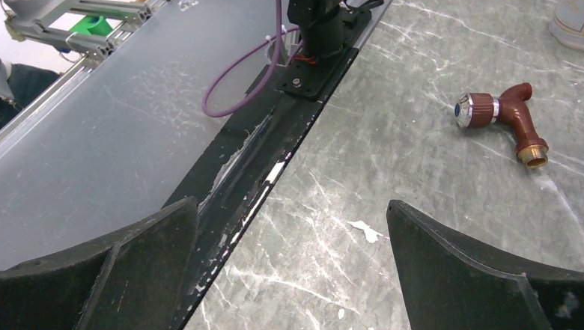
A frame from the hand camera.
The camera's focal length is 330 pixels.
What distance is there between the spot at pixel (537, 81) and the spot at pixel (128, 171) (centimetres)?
54.4 centimetres

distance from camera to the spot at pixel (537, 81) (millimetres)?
371 millimetres

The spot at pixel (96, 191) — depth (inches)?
18.3 inches

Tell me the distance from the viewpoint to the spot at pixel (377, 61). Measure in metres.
0.461 metres

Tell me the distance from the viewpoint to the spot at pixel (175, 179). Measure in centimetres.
43.4 centimetres

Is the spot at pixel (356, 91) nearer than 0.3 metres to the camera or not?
No

